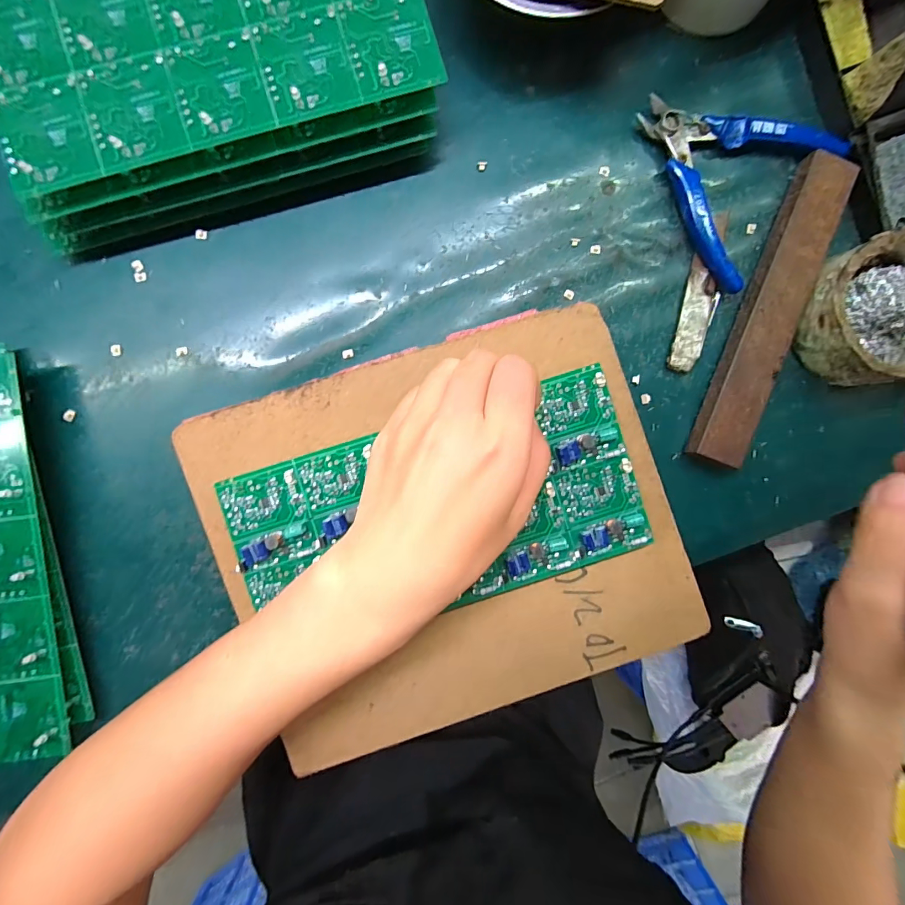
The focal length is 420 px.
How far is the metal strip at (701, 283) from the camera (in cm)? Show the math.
Endpoints: (722, 212), (681, 373)
Physical span ~ 10.5 cm
Span in the image = sqrt((722 - 681)**2 + (373 - 212)**2) = 166 px
Depth = focal length * physical span / span in the image = 420 * 10.5 / 166 = 26.6 cm
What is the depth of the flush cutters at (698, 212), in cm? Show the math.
Endpoints: (841, 138), (719, 292)
Physical span ~ 12.0 cm
Span in the image = sqrt((841 - 719)**2 + (292 - 138)**2) = 196 px
Depth = focal length * physical span / span in the image = 420 * 12.0 / 196 = 25.7 cm
